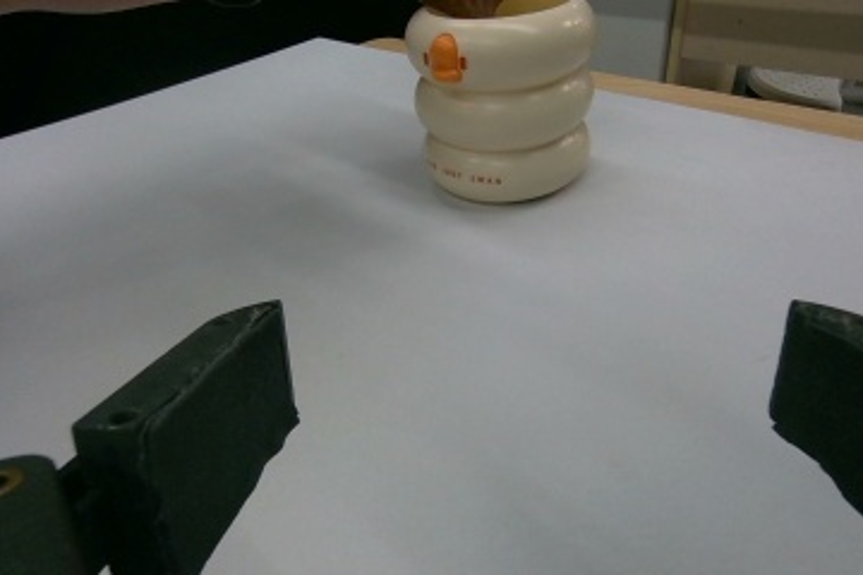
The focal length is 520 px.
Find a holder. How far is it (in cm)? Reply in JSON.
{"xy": [504, 99], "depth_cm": 26.3}
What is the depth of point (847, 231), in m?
0.261
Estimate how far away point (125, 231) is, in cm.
31.6
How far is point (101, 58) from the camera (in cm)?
70.4
